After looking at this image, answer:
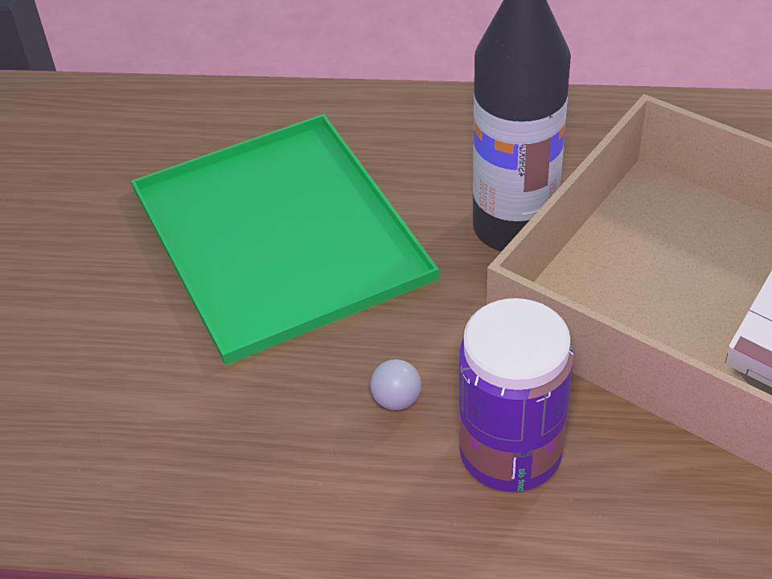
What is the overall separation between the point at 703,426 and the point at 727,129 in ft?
0.934

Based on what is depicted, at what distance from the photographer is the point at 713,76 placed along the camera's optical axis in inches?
94.28

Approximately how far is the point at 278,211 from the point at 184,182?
10.2 cm

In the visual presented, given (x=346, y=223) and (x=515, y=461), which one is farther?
(x=346, y=223)

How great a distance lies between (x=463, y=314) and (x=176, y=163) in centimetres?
33.9

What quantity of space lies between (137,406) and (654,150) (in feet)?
1.713

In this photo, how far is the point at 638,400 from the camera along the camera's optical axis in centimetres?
93.3

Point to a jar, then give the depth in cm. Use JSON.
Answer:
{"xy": [514, 393], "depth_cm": 80.1}

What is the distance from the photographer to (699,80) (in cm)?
238.8

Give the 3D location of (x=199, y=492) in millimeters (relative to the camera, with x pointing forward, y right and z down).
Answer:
(903, -142, 154)

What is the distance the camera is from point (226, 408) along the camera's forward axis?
95.5 centimetres

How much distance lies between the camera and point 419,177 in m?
1.129

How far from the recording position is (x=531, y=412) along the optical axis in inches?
31.99

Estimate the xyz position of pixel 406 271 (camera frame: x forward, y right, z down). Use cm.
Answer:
(104.3, 1.8, -1.6)

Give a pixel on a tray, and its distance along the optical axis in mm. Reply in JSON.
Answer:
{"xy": [281, 236], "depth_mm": 1079}

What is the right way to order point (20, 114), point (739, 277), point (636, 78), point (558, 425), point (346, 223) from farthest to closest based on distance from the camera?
point (636, 78) > point (20, 114) > point (346, 223) > point (739, 277) > point (558, 425)

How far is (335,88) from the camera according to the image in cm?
122.6

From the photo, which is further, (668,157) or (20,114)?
(20,114)

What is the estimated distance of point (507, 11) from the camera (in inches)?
35.52
